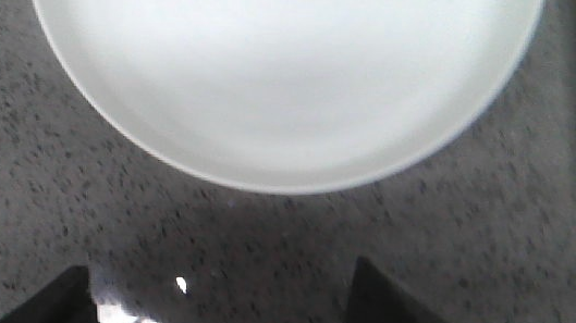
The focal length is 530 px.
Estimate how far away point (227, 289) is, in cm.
19.9
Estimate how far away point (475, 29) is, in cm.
19.7
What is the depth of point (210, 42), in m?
0.21
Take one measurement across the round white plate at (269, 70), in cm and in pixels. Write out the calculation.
Actual size ≈ 15.2 cm
Edges: (66, 70), (512, 70)
Size in the image = 512 − 66 = 446 px
